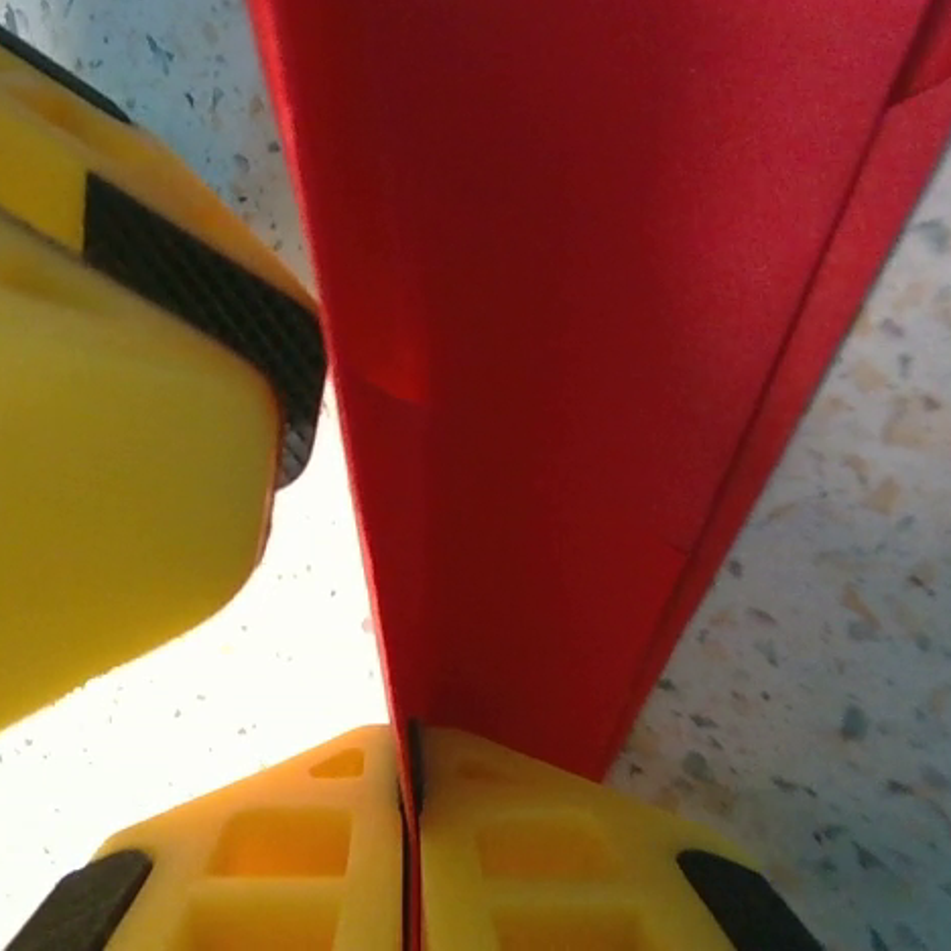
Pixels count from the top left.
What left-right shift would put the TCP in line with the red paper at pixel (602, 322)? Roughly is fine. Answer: right: 2 centimeters
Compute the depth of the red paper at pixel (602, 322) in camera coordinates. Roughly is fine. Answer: 7 centimeters
